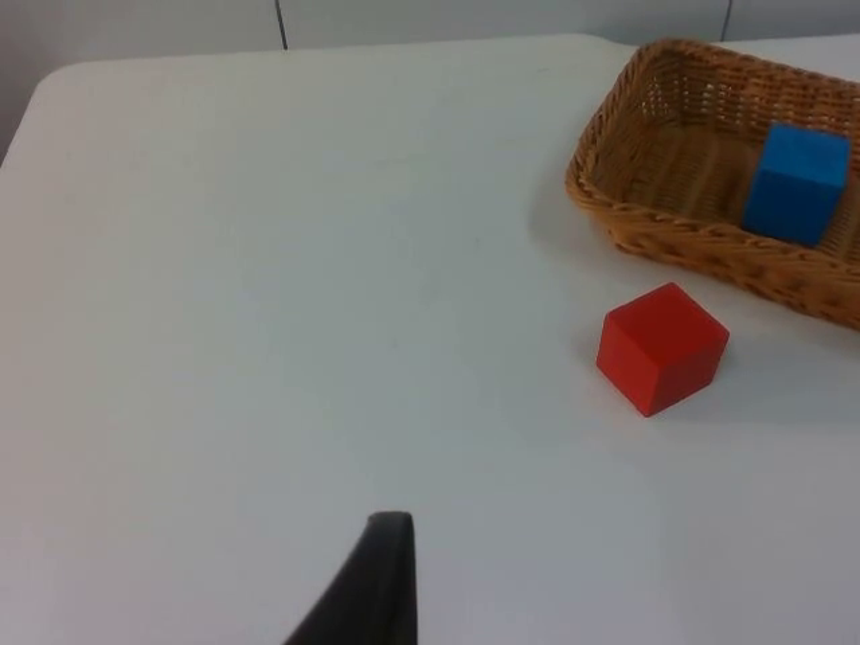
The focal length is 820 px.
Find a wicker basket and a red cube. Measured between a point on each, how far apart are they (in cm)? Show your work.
Wicker basket: pixel (664, 161), depth ~ 60.8 cm
Red cube: pixel (661, 341), depth ~ 45.4 cm
Gap in the image plane ~ 13.9 cm
Depth gap = 60.8 - 45.4 = 15.4 cm
Total distance = sqrt(gap in the image plane**2 + depth gap**2) = sqrt(13.9**2 + 15.4**2) = 20.7 cm
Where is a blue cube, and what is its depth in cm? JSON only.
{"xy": [801, 175], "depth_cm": 50.9}
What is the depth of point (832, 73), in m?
0.70
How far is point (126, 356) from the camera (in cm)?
51.9
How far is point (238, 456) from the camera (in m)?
0.47
